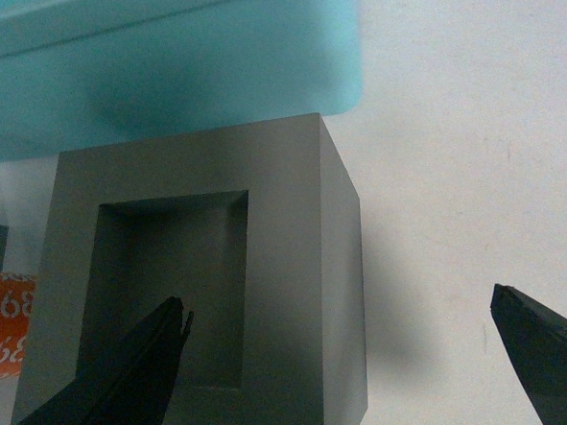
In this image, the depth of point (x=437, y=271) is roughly 15.8 centimetres.
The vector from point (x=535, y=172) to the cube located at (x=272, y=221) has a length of 12.3 centimetres.
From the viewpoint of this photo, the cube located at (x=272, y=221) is 9.8 centimetres away.
